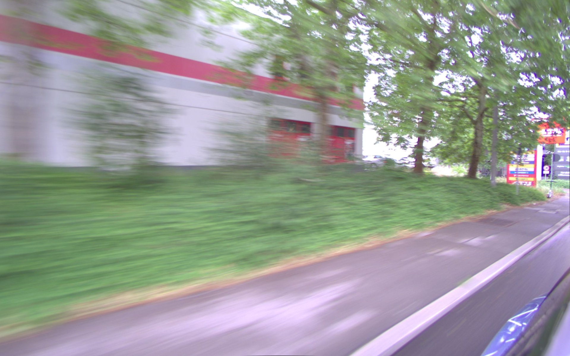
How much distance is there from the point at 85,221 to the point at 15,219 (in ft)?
2.47

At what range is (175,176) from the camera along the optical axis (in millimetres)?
6395

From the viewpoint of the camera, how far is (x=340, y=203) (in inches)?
245

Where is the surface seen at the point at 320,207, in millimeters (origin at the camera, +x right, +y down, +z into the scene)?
(737, 597, 5487)

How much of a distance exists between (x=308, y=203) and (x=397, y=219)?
3.00 metres

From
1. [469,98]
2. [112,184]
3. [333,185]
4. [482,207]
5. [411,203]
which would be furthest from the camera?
[469,98]

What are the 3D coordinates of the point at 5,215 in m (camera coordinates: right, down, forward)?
(-2.85, 0.41, 3.05)

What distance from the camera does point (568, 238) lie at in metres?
7.15

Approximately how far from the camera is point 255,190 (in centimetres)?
458

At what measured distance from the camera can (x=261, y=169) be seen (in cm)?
594

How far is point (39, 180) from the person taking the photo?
4411 millimetres

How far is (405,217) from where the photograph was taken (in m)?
7.40

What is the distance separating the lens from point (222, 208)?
4.53 m

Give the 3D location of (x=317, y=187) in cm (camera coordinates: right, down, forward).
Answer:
(81, 29, 654)

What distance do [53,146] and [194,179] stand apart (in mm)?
7369

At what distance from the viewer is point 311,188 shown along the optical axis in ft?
20.6

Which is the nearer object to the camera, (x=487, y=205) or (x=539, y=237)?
(x=539, y=237)

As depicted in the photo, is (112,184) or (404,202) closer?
(112,184)

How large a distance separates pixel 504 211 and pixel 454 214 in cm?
388

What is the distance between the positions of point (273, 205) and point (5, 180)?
3.45 meters

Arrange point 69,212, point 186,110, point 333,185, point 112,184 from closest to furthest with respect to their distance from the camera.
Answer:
point 69,212
point 112,184
point 333,185
point 186,110

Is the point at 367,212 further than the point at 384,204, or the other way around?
the point at 384,204

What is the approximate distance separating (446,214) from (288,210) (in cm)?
569
